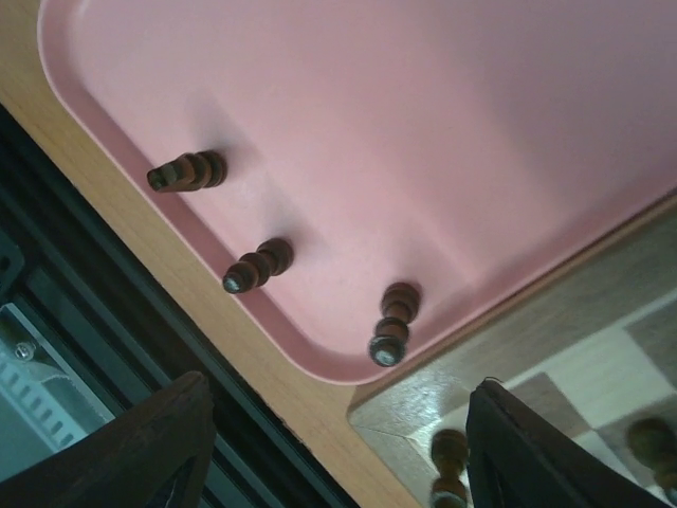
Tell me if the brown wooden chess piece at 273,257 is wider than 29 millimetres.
No.
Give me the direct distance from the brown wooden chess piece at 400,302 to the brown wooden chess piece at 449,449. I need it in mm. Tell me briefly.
I'd say 62 millimetres.
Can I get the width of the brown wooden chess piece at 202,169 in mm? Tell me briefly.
Just about 15 millimetres.
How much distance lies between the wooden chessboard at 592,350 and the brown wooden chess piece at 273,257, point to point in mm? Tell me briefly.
I'd say 127 millimetres.
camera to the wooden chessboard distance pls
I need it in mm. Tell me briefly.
It's about 146 millimetres away.
